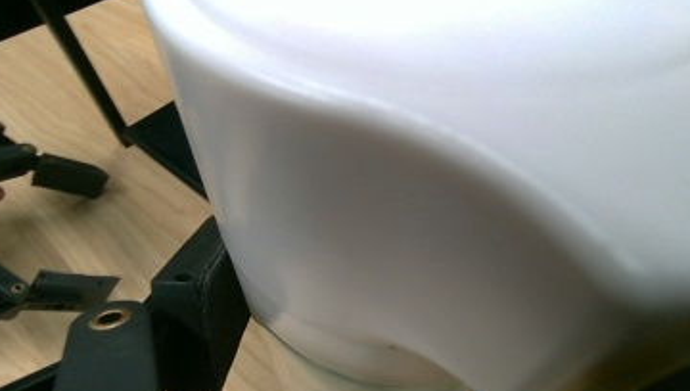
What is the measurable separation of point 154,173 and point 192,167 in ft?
0.098

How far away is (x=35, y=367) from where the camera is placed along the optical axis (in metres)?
0.197

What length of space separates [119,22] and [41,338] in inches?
13.58

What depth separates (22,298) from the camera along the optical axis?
178 mm

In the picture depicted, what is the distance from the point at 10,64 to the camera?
1.237ft

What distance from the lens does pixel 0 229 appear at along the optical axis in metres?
0.253

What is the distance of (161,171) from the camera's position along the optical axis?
0.939ft

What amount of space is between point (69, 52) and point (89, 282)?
0.479 feet

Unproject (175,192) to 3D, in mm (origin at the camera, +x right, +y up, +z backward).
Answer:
(-112, 2, -274)

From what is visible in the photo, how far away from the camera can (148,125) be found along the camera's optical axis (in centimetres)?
30.4

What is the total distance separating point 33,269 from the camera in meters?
0.234

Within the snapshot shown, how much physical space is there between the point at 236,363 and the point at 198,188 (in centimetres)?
12.0

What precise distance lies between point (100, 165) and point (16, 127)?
0.092 meters

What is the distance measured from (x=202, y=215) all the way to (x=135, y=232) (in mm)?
41

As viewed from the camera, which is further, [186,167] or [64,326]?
[186,167]

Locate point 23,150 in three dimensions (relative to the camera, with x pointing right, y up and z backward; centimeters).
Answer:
(-18.4, 2.6, -23.6)

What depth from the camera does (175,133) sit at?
11.77 inches

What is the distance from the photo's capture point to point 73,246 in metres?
0.245

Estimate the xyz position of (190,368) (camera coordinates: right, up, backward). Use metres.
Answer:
(-0.028, -0.031, -0.073)
